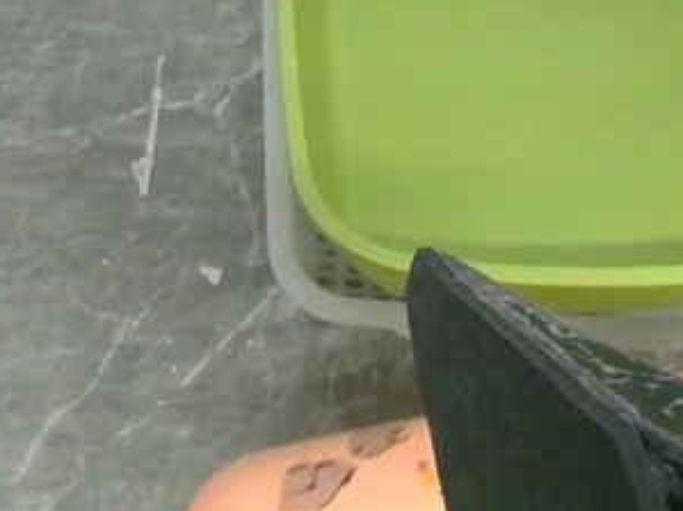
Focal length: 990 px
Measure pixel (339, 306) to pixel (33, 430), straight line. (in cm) Just about 18.4 centimetres.
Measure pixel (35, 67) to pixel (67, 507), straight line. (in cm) Just about 27.8 centimetres.
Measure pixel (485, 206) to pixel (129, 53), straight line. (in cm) Just about 25.6 centimetres.
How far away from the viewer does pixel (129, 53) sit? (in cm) Roughly 63.5 centimetres from the viewpoint.
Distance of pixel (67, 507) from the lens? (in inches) About 20.4 inches.
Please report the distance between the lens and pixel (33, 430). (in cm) Close to 52.8 centimetres.
